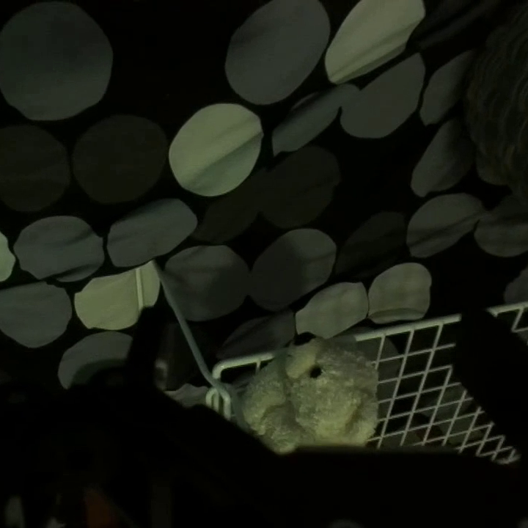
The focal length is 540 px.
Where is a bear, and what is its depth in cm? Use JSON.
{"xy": [314, 400], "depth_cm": 35.5}
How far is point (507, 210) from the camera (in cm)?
61.4
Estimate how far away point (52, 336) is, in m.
0.55
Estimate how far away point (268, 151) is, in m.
0.47
